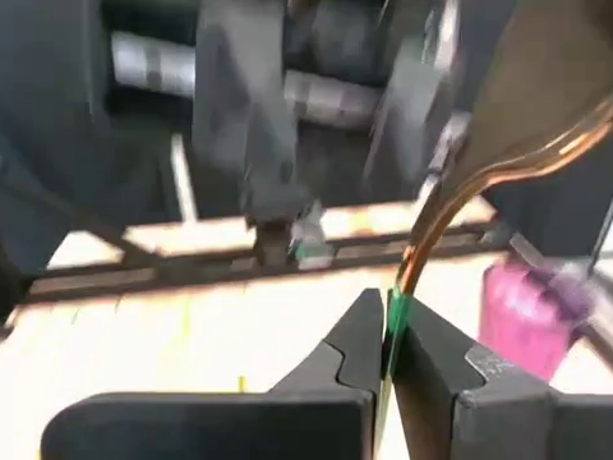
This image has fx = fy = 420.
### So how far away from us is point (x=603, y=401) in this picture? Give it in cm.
about 3.2 centimeters

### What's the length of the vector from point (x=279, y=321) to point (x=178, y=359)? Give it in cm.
about 12.8 centimeters

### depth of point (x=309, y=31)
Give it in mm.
about 179 millimeters

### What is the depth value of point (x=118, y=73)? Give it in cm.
about 16.8 centimeters

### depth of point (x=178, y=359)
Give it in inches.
about 19.6 inches

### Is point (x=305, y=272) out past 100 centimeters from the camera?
nope

